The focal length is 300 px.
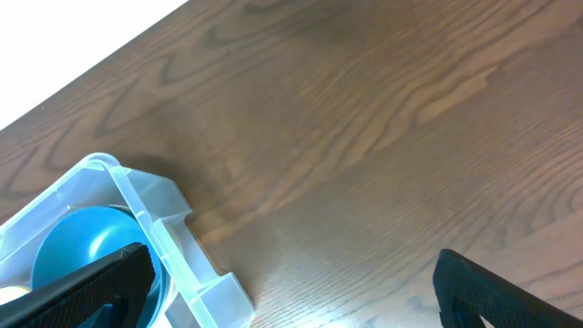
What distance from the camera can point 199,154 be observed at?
0.439 m

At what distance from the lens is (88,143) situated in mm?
475

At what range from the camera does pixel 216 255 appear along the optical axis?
0.422 meters

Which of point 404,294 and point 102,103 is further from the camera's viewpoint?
point 102,103

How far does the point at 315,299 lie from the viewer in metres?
0.392

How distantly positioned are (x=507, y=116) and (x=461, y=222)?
5.73 inches

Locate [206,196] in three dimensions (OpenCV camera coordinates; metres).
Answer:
(-0.121, 0.049, 0.432)

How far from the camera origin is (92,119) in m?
0.478

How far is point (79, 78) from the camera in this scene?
19.23 inches

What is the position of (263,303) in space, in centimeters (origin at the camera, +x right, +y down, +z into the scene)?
(-3.4, 19.4, 40.4)

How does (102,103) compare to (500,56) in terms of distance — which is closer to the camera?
(500,56)

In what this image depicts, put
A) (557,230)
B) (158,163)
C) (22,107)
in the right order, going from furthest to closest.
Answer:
(22,107) → (158,163) → (557,230)

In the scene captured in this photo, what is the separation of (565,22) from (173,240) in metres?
0.531

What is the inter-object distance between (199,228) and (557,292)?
1.498 feet

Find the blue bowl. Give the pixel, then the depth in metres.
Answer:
[82,246], 0.390 metres

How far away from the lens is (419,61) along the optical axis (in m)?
0.391

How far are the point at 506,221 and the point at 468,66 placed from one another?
0.200m

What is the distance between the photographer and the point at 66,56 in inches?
17.94
